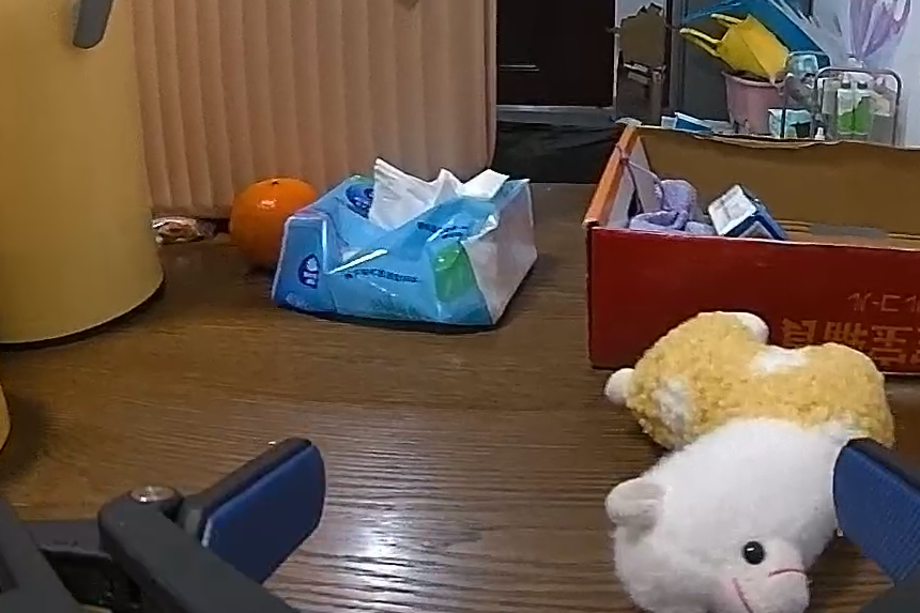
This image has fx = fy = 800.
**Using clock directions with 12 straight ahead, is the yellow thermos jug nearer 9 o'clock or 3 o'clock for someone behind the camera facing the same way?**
9 o'clock

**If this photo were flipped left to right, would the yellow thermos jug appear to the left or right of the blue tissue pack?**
right

